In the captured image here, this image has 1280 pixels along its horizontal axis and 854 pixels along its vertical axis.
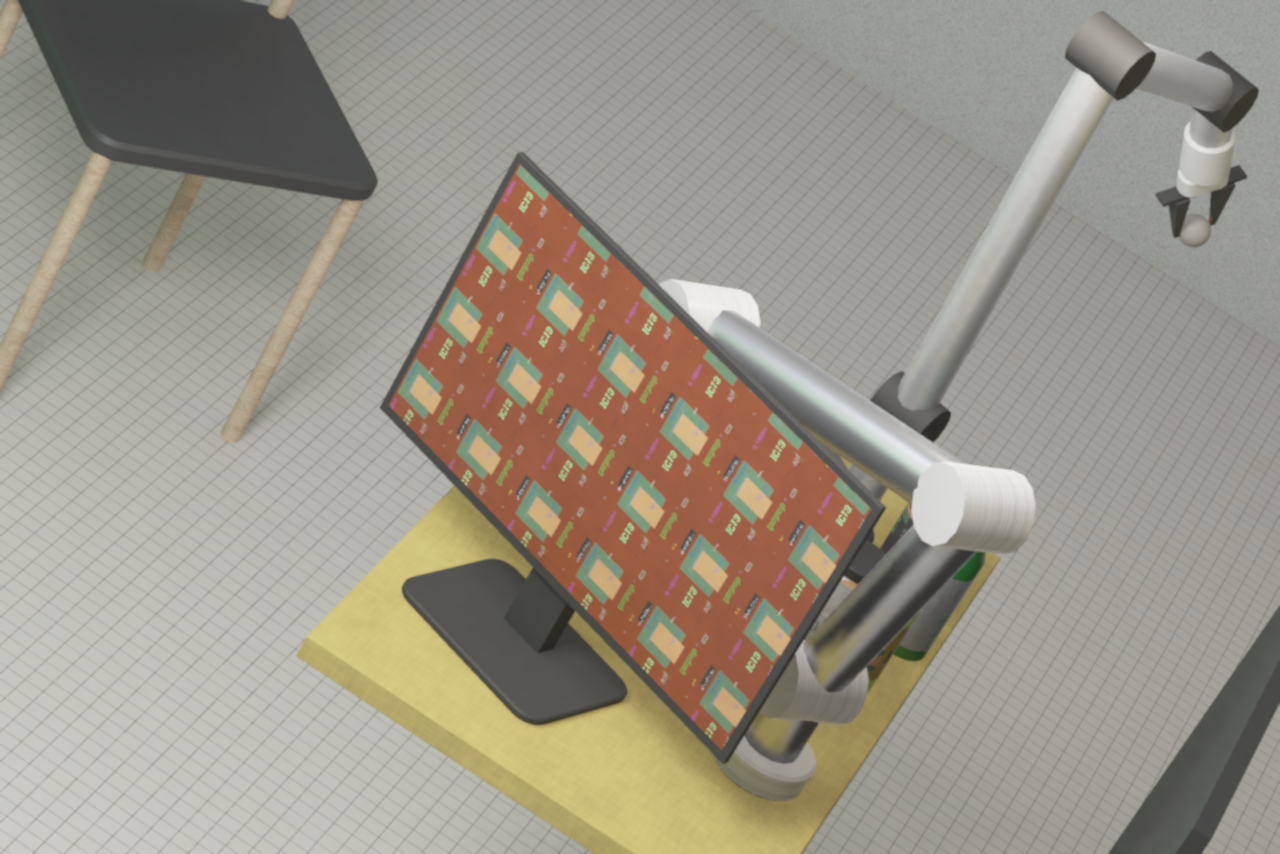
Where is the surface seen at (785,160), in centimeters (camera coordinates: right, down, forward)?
(25.0, -45.7, 770.9)

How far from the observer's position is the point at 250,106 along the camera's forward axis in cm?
604.1

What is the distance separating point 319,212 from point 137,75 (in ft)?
2.990

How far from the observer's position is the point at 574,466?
452.7cm

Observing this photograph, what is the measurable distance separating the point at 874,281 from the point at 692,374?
311.7 cm

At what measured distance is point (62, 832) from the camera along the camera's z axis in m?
5.412

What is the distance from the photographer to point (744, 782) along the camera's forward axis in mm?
4592

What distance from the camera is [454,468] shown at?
4.630 meters

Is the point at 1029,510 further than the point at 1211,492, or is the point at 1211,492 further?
the point at 1211,492

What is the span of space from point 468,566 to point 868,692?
0.469 m

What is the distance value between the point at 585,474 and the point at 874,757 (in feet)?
6.326

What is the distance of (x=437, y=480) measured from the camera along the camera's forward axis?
6409 millimetres

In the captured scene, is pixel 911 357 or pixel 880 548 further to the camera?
pixel 911 357

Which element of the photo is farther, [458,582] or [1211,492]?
[1211,492]

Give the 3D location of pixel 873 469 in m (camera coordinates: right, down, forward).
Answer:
(0.231, 0.042, 4.440)

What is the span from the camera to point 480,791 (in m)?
5.866

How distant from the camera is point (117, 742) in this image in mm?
5598
